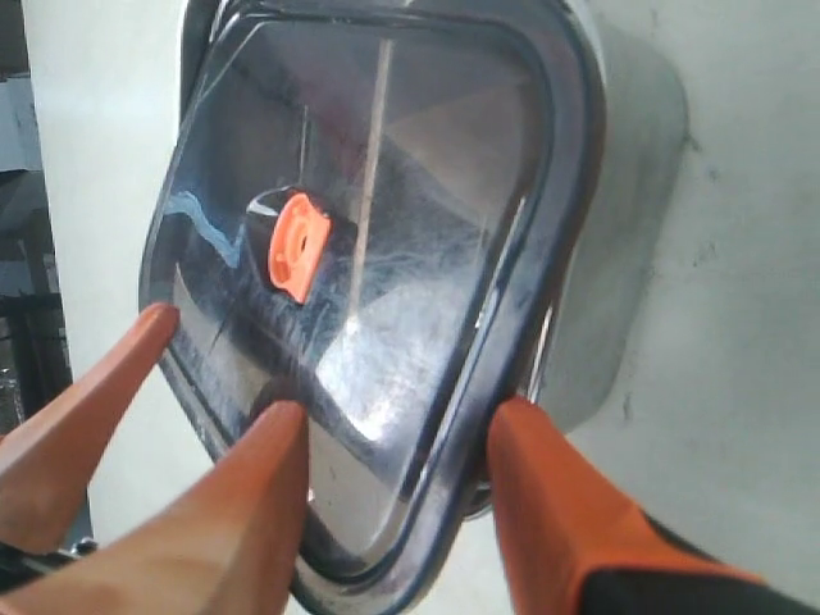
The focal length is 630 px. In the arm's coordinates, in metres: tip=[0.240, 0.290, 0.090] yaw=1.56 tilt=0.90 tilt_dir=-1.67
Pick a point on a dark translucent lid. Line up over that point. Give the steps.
Dark translucent lid: pixel (433, 131)
Where the gripper would land: (434, 436)
Gap right in the image ~ -0.026 m
Gap up in the image ~ 0.057 m
Image right, in the arm's axes = (cos(yaw), sin(yaw)) = (cos(1.56), sin(1.56)) = (0.011, 1.000)
Image up, in the arm's axes = (-sin(yaw), cos(yaw)) = (-1.000, 0.011)
Move = gap right * image right + gap up * image up = -0.026 * (0.011, 1.000) + 0.057 * (-1.000, 0.011) = (-0.057, -0.025) m
Target = tip + move = (0.240, 0.290) + (-0.057, -0.025) = (0.183, 0.265) m
Distance to move = sqrt((-0.057)**2 + (-0.025)**2) = 0.062 m
Lined up already (within 0.02 m)? 0.062 >= 0.02, so no
